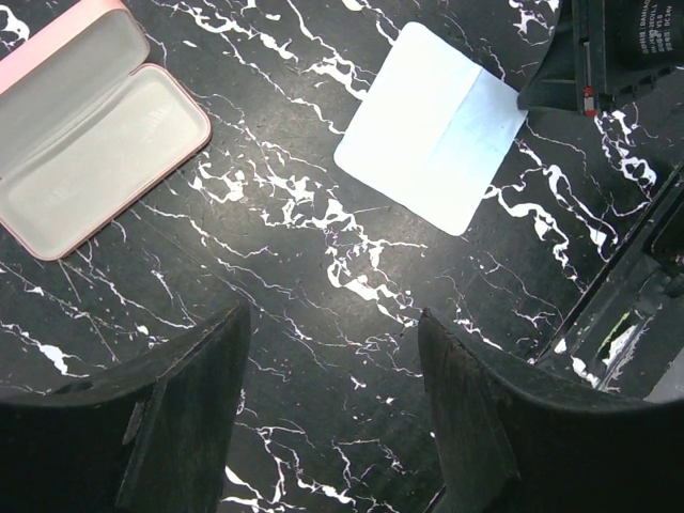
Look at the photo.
To reach the case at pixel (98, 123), the hand has to go left.
The approach depth from the fingertips to the case is about 20.1 centimetres.
